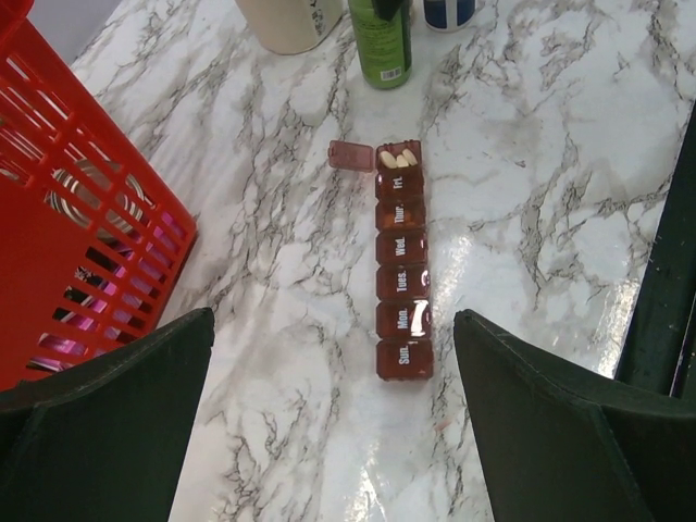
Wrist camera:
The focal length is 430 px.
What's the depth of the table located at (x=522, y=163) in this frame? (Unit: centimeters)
~35.6 cm.
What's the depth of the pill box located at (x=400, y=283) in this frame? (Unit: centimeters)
~31.7 cm.
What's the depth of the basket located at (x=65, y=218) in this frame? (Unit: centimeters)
~26.4 cm.
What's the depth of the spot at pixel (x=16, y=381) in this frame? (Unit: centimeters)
~25.9 cm.
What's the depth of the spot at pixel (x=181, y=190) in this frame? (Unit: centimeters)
~43.6 cm.
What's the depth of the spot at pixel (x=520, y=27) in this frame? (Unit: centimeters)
~41.1 cm.
